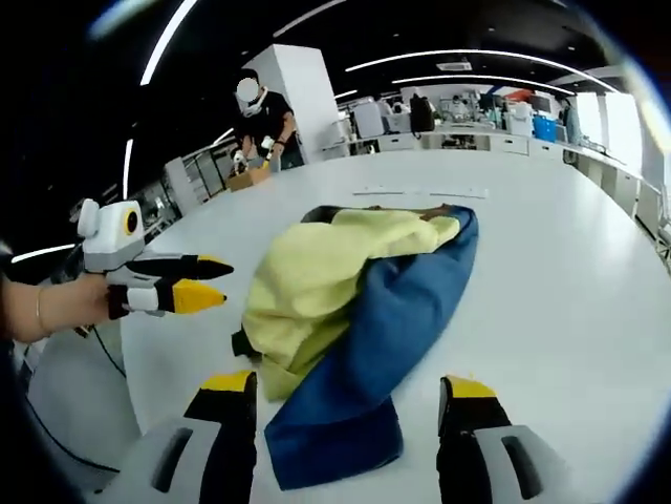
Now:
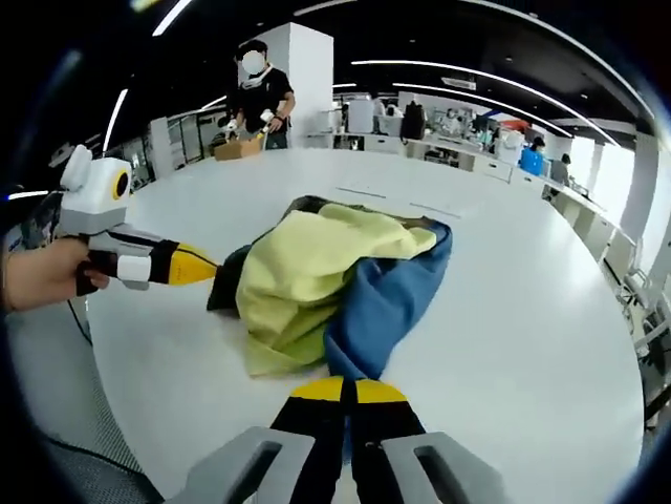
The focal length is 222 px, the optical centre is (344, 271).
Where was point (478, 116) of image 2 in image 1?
[482, 95]
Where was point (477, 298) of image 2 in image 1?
[514, 283]
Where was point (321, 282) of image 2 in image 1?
[332, 293]
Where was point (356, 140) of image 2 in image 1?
[372, 144]
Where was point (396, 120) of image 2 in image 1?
[404, 116]
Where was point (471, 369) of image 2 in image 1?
[513, 368]
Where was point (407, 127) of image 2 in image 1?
[415, 121]
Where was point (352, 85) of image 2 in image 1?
[354, 92]
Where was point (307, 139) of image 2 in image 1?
[323, 152]
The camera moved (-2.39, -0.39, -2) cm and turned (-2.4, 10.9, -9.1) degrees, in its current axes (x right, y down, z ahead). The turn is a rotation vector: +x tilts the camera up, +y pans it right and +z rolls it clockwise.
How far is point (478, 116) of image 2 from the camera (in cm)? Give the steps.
Match in image 1: (482, 95)
Lens distortion: too large to triangulate
Estimated depth ≈ 356.5 cm
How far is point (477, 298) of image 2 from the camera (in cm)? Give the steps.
Match in image 1: (514, 283)
Lens distortion: too large to triangulate
Estimated depth ≈ 22.1 cm
